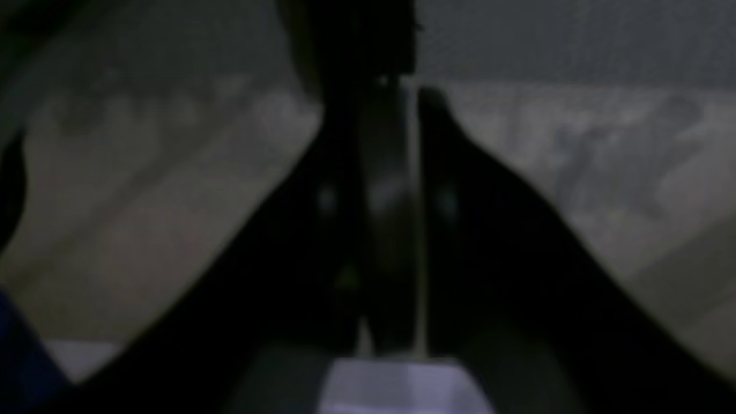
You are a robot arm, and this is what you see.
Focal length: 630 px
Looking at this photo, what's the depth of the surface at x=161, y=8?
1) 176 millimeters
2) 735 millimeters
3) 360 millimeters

2

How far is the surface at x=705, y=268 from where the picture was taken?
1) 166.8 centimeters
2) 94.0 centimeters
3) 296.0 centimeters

2

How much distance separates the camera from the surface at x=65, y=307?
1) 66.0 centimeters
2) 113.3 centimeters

2

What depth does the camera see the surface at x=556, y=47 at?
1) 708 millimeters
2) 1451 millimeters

1

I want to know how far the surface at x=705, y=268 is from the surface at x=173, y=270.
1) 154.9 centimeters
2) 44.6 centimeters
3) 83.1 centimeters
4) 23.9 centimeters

3

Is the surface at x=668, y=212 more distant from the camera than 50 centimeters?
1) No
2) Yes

2

